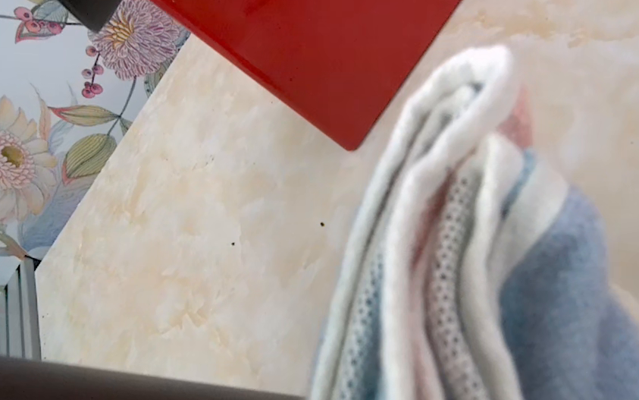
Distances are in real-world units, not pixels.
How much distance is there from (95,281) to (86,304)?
0.022 meters

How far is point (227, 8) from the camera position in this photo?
25.7cm

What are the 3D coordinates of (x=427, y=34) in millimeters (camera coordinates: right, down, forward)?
(64, -88, 296)

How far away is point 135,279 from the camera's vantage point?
1.481 ft

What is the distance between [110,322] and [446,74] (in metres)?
0.441

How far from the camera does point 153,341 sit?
396 millimetres

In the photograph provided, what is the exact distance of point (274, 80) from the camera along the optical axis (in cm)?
27.9

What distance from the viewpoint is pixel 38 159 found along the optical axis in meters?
0.631

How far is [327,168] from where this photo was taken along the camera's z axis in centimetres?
32.4

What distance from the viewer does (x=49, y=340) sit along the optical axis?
1.745 ft

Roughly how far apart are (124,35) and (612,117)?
0.539 metres

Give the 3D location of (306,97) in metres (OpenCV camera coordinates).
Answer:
(-0.005, -0.052, 0.290)

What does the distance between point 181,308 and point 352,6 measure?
0.766ft

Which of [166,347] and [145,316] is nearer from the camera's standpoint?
[166,347]

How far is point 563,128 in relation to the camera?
0.217 metres

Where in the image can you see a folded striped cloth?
[463, 357]
